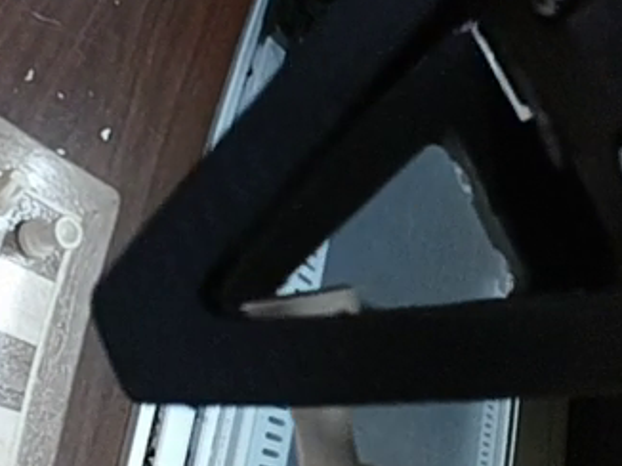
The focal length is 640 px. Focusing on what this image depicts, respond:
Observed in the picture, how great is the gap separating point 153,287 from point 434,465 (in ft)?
1.86

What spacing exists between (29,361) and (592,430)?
89.4 cm

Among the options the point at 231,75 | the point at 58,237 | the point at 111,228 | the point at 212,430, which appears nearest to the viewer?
the point at 58,237

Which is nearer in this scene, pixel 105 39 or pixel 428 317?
pixel 428 317

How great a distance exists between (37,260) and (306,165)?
231 mm

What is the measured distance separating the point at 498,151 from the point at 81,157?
0.25m

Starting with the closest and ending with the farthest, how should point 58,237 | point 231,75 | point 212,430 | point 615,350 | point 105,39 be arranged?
1. point 615,350
2. point 58,237
3. point 105,39
4. point 212,430
5. point 231,75

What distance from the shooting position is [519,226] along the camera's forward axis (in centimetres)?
11.1

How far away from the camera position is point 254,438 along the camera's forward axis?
1.283 ft

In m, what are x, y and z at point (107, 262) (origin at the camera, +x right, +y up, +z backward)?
(-0.105, -0.016, -0.321)

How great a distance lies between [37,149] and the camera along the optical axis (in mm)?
266

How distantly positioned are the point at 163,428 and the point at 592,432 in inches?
31.22

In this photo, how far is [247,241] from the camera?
6.9 centimetres

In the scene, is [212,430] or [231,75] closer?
[212,430]

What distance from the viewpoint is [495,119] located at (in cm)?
11.2

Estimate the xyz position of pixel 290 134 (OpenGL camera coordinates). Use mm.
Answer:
(-2, 10, -66)

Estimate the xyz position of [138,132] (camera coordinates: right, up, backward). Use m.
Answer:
(-0.096, 0.055, -0.346)

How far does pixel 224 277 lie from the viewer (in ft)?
0.23

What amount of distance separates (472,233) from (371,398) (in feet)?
2.17

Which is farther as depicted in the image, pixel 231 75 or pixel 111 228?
pixel 231 75

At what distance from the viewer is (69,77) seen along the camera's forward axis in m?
0.31

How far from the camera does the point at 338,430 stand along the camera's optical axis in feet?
0.29

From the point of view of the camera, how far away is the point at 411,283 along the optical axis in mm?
575
